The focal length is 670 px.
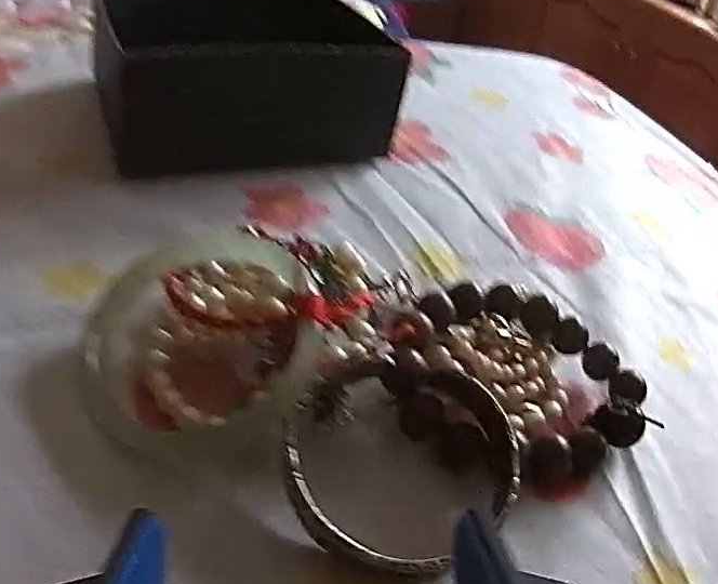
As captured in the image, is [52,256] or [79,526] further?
[52,256]

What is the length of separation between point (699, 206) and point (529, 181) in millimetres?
128

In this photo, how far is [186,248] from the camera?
204 mm

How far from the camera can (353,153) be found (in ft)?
0.994

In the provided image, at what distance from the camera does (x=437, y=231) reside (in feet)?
0.916

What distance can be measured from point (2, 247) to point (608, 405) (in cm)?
21.6

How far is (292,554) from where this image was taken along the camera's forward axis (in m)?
0.152

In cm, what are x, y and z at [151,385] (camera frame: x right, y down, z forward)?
(-5.8, 2.6, 18.0)

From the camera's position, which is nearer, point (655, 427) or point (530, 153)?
point (655, 427)

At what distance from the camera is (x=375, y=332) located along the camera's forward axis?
0.639ft

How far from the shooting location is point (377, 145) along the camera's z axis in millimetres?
306

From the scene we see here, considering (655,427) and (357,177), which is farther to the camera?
(357,177)

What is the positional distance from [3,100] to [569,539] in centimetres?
33.4

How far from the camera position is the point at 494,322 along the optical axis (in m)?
0.213

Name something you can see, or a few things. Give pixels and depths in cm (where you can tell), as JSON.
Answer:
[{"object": "silver bangle", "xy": [387, 493]}, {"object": "pale green bangle", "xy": [185, 354]}, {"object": "open black box", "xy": [248, 74], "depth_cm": 25.5}]

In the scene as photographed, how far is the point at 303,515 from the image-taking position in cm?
15.6

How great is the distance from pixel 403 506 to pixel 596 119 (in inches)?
14.44

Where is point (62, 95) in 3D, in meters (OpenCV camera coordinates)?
(-0.157, -0.109, 0.323)
